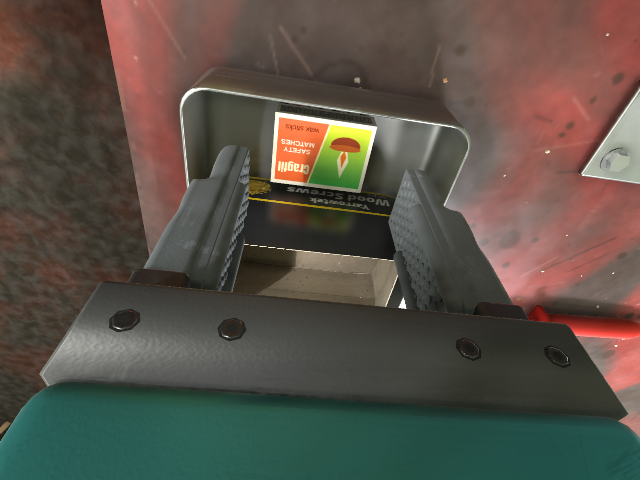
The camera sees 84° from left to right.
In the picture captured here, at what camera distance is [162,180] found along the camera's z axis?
0.215 m

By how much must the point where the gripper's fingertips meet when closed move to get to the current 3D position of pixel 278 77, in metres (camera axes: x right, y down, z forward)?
(-0.022, -0.056, 0.018)

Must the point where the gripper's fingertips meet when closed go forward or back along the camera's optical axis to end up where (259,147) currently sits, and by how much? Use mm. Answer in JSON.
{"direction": "forward", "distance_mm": 49}

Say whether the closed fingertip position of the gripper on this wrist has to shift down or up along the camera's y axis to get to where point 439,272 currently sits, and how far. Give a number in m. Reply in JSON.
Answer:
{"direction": "down", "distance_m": 0.032}

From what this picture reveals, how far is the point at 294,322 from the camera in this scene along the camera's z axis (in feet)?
0.211

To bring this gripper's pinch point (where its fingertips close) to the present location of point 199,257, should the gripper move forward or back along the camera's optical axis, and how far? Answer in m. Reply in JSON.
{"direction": "back", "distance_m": 0.064}

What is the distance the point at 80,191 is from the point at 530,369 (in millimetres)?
1288

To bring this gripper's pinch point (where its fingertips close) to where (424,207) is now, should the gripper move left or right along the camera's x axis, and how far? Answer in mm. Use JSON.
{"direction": "right", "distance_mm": 35}

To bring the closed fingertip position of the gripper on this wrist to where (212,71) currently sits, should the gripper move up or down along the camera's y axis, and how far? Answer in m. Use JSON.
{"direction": "up", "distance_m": 0.055}

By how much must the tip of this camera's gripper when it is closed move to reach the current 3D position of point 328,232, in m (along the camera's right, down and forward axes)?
(0.003, 0.019, 0.032)

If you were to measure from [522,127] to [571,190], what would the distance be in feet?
0.200

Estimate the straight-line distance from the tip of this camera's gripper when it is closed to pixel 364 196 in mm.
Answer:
63

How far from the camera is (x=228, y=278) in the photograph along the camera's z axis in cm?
11.4

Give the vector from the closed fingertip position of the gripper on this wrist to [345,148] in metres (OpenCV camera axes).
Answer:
(0.012, -0.025, 0.032)

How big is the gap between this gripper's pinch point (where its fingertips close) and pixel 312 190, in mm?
54

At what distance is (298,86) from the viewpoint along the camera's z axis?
163 mm

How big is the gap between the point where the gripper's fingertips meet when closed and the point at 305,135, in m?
0.042

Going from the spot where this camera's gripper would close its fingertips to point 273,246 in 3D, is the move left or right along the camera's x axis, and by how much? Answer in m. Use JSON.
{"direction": "left", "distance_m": 0.025}

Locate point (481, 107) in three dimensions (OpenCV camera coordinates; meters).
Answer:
(0.087, -0.071, 0.189)
